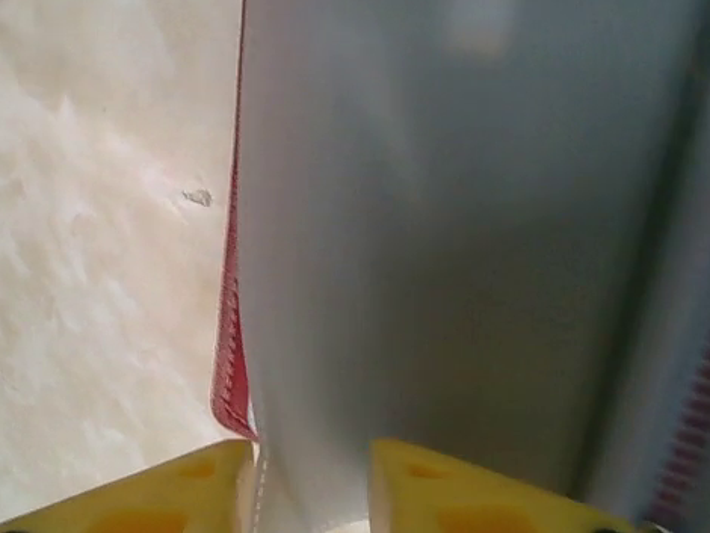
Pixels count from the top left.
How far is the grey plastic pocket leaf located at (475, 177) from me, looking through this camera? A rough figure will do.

The depth is 9 cm.

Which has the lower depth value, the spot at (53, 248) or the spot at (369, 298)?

The spot at (369, 298) sits closer.

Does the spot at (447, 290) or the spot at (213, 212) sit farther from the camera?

It would be the spot at (213, 212).

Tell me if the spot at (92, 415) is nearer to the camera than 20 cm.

yes

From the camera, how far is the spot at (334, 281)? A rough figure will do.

Depth: 11 cm.

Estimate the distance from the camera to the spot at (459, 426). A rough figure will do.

Looks like 10 cm.

